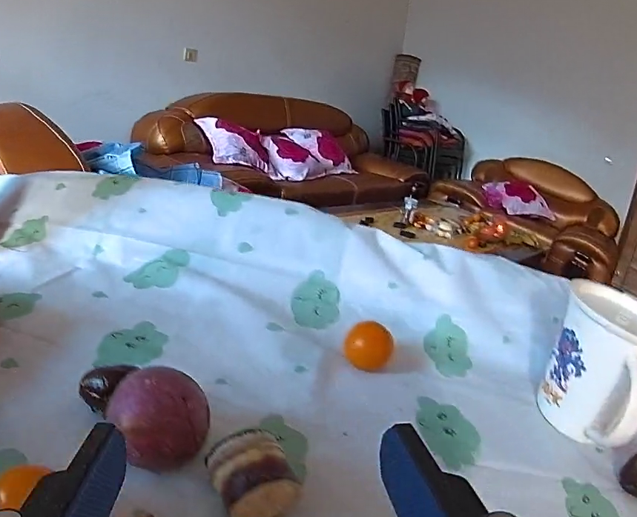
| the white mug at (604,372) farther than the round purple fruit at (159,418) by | 3 inches |
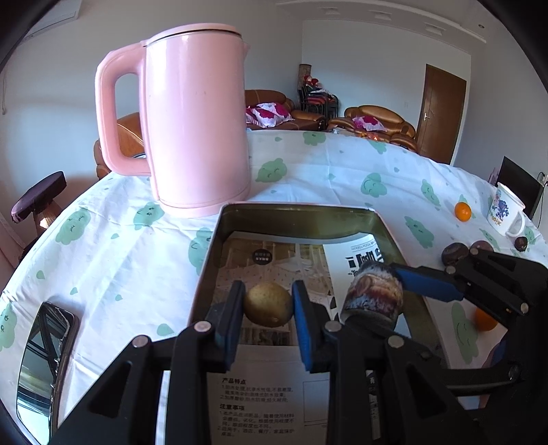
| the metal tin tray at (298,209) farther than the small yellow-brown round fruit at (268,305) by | 4 inches |
